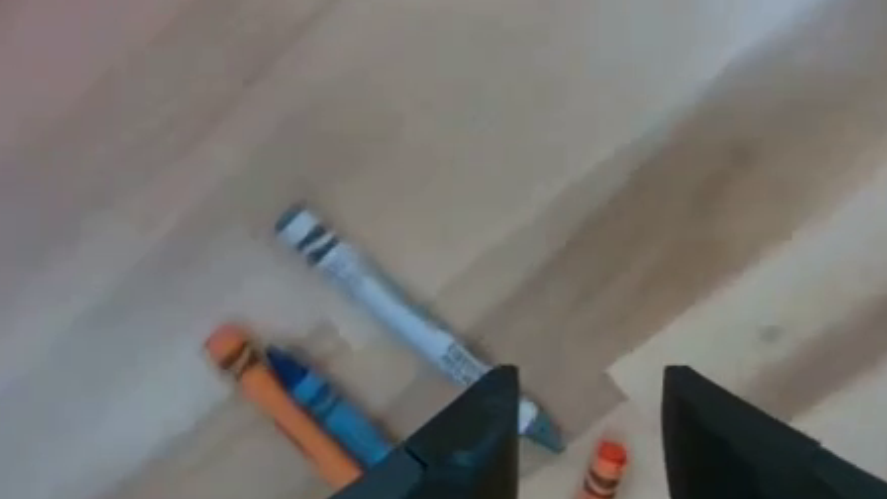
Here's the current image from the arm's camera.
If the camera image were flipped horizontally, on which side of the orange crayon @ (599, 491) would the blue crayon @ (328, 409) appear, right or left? Right
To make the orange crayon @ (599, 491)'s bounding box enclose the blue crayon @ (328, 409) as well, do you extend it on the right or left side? Left
